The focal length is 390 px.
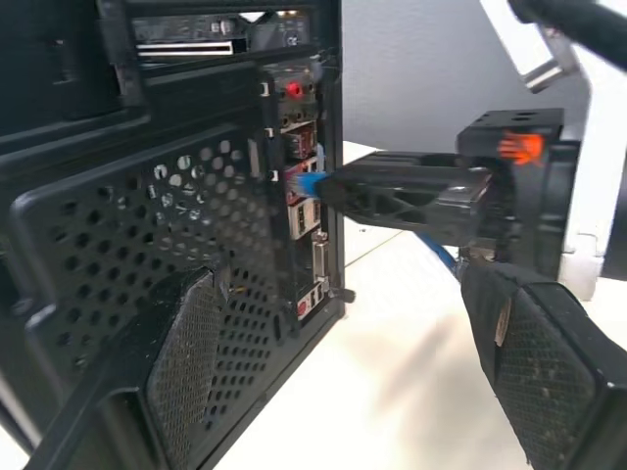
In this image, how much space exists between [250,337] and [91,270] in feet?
0.325

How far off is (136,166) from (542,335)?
11.9 cm

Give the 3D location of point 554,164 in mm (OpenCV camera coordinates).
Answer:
(71, -21, 113)

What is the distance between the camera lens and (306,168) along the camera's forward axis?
20.7 cm

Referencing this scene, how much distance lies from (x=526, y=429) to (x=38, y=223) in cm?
12.5

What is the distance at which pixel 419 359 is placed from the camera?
0.845 feet

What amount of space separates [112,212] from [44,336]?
41 mm

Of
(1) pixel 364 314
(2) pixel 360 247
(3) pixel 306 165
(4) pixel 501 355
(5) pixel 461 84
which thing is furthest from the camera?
(5) pixel 461 84

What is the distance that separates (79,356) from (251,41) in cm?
17.1

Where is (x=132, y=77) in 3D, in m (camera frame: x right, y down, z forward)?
(-0.053, -0.047, 0.113)

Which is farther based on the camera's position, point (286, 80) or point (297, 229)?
point (297, 229)

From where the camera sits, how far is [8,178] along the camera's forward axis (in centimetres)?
9.5

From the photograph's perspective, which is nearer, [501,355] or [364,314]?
[501,355]

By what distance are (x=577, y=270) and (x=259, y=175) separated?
0.412 feet

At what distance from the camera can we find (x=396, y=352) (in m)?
0.266

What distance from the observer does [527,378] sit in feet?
0.229

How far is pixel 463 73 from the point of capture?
552 millimetres

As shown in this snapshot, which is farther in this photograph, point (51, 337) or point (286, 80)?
point (286, 80)

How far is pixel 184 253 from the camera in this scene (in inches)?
5.88

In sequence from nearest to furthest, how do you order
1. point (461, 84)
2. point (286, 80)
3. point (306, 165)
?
point (286, 80) → point (306, 165) → point (461, 84)

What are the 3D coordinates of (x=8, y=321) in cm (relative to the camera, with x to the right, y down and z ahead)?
(-8.3, 2.3, 10.3)

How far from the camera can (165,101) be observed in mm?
127

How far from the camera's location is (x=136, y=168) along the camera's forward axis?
12.3cm
